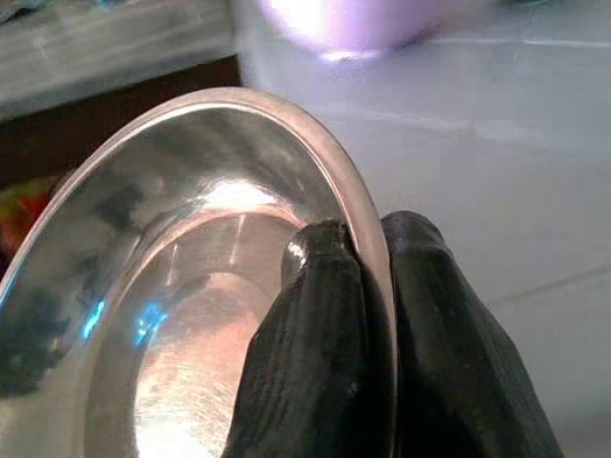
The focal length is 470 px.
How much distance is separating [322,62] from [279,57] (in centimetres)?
5.3

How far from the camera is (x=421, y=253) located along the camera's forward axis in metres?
0.07

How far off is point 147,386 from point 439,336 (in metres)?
0.12

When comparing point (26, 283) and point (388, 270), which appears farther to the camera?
point (26, 283)

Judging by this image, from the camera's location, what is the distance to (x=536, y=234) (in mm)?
152

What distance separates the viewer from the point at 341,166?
91mm

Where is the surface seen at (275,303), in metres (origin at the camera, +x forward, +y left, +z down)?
(0.072, 0.004, 0.011)

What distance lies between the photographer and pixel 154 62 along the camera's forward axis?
18.99 inches

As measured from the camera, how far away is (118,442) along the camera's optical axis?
156 mm

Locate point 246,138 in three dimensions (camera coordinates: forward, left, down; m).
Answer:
(0.129, 0.016, -0.025)

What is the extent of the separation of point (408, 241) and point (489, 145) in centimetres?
14.3

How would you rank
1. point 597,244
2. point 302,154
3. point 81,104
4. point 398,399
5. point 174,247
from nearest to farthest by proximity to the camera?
point 398,399
point 302,154
point 597,244
point 174,247
point 81,104

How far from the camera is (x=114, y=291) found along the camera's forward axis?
0.17 meters

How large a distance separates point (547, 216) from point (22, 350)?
0.18 m

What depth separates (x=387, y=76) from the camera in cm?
28.9

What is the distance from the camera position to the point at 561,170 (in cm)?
17.5

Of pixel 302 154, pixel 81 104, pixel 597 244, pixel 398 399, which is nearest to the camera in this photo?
pixel 398 399

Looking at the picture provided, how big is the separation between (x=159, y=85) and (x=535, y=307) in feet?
1.36

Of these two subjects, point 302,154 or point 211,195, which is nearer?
point 302,154

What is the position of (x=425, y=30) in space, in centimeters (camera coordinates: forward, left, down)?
(28.1, -7.3, -12.1)

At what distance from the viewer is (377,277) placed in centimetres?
7.4

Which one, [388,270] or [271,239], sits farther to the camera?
[271,239]

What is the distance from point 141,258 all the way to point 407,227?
11.8 centimetres
